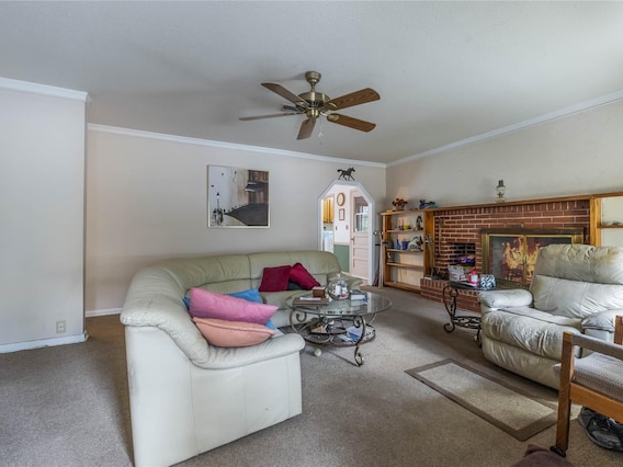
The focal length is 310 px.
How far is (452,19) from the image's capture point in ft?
6.67

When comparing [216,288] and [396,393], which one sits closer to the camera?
[396,393]

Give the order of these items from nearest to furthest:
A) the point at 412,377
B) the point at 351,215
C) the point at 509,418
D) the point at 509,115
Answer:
the point at 509,418
the point at 412,377
the point at 509,115
the point at 351,215

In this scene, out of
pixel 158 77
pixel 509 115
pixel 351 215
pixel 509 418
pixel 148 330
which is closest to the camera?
pixel 148 330

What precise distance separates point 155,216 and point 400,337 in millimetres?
3611

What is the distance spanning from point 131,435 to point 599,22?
3938 millimetres

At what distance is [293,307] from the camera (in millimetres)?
2901

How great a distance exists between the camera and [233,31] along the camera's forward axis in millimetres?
2238

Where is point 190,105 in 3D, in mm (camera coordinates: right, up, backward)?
(-1313, 1395, -3508)

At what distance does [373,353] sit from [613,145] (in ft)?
10.6

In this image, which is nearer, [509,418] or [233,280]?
[509,418]

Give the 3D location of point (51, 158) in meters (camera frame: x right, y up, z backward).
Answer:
(-2.57, 0.74, -3.25)

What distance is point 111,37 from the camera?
7.74 ft

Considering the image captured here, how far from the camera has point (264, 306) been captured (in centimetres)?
193

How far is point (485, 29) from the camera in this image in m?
2.11

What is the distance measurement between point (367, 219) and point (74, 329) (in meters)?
5.06

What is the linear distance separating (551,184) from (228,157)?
14.4 feet

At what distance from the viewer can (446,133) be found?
432 cm

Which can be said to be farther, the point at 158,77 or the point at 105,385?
the point at 158,77

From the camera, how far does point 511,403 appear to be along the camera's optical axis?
6.70 ft

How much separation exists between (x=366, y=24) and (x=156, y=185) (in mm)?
3558

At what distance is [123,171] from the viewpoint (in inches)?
170

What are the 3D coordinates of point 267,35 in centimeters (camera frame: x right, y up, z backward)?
(-31, 141, -227)
